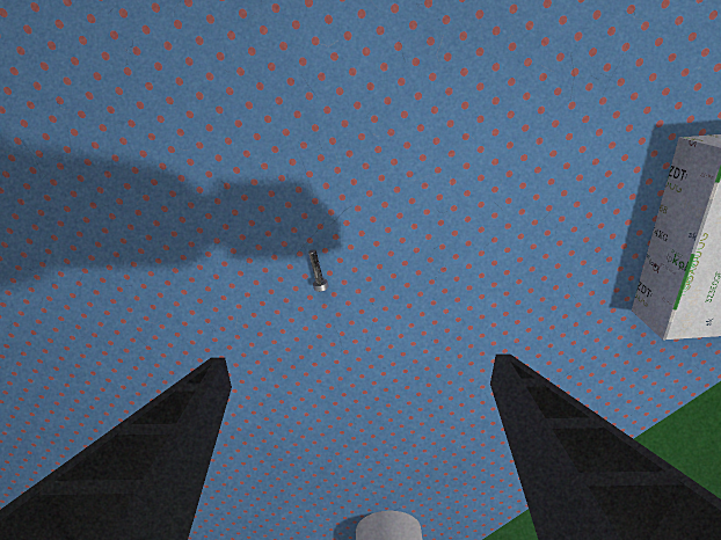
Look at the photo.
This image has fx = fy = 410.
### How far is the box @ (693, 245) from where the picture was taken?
17.2 centimeters, roughly.

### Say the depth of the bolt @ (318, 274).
The depth is 20.2 centimeters.

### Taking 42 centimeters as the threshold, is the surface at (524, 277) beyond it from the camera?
No

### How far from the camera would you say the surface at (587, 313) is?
Looks like 22.0 centimeters.

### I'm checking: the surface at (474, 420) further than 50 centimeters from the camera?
No

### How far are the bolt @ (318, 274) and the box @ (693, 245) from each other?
The distance is about 16.6 centimeters.

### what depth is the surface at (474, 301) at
About 21.6 centimeters.

